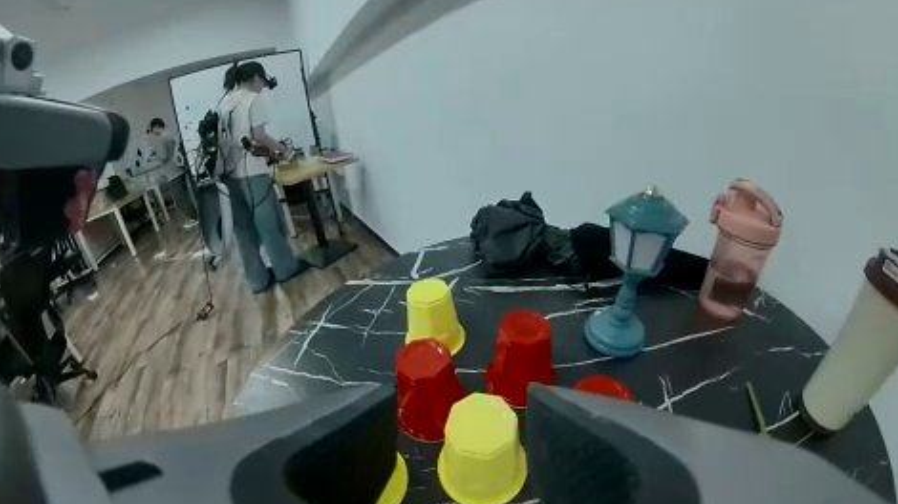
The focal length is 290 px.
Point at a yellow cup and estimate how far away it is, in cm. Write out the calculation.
Location: (430, 304)
Endpoints: (408, 316), (458, 318)
Size in the image = sqrt((458 - 408)^2 + (318 - 316)^2) = 50 px
Real size: about 5.7 cm
Depth = focal length * real size / size in the image = 290 * 5.7 / 50 = 33.1 cm
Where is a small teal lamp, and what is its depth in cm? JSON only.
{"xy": [646, 222], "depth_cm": 23.5}
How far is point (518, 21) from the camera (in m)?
0.632
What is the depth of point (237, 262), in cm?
219.7
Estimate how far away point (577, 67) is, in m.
0.558
